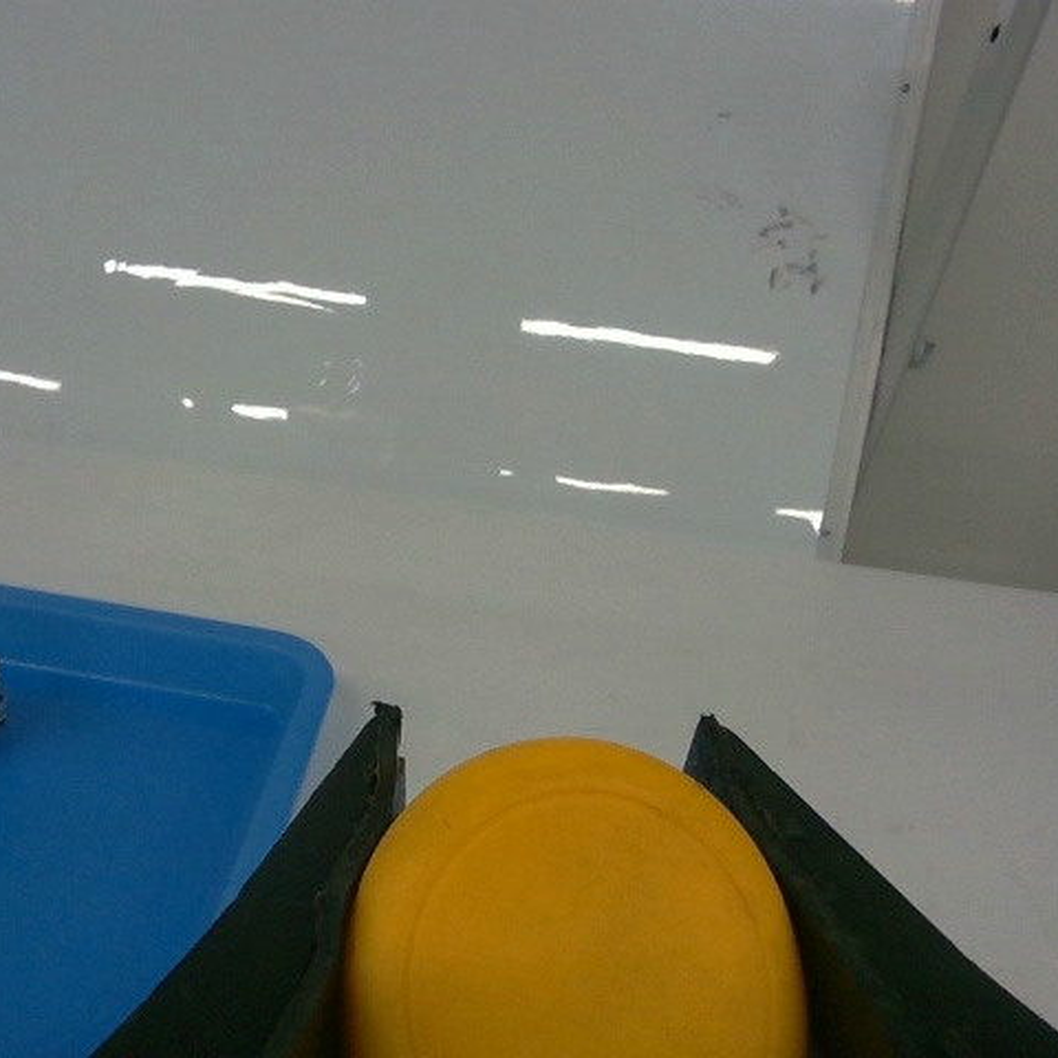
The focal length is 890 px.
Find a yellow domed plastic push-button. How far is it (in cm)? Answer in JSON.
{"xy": [565, 902], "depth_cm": 7.1}
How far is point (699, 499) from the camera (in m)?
0.642
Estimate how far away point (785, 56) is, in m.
0.607
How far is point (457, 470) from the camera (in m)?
0.640
